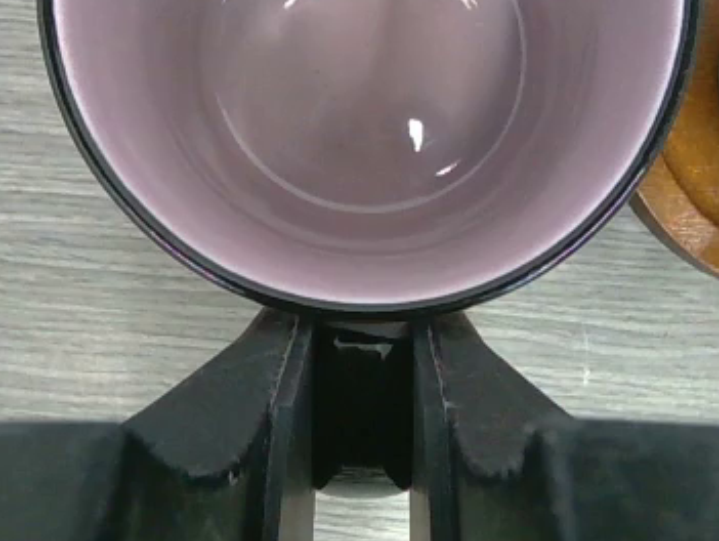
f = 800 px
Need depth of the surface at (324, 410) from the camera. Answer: Close to 4.8 in.
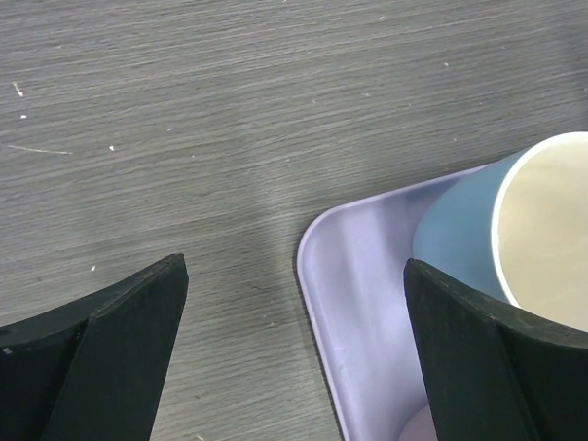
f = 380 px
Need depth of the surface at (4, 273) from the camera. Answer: Close to 8.6 in.
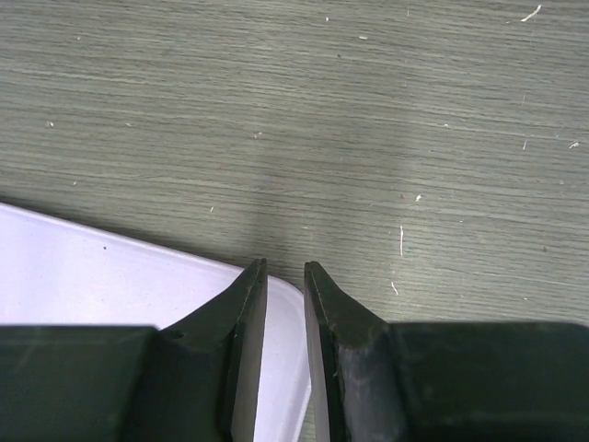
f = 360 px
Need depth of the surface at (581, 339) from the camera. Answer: Close to 1.3 in.
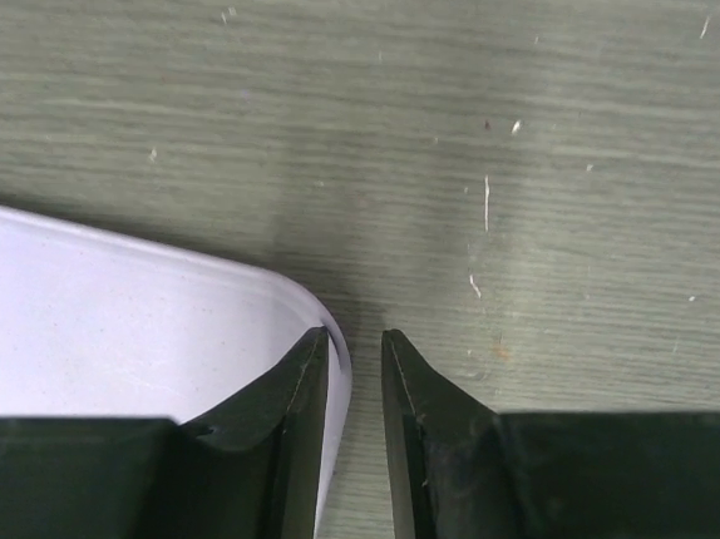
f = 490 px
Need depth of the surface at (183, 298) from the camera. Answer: Close to 6.3 in.
